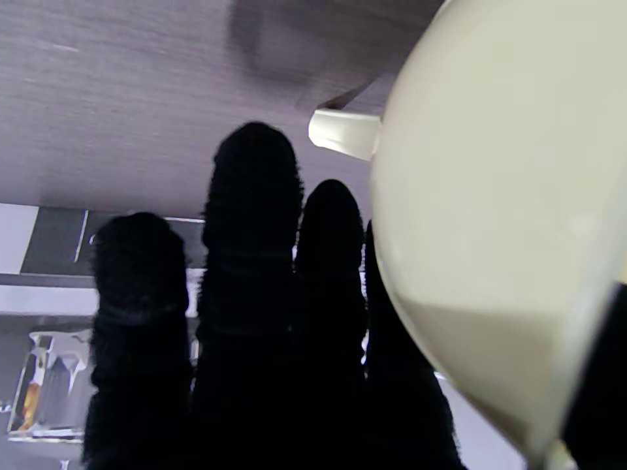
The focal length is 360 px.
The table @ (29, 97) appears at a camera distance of one hundred thirty-two millimetres.
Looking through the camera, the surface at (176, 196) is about two hundred sixty-five millimetres away.
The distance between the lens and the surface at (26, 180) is two hundred thirty-one millimetres.
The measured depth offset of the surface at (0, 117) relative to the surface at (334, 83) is twenty-two millimetres.
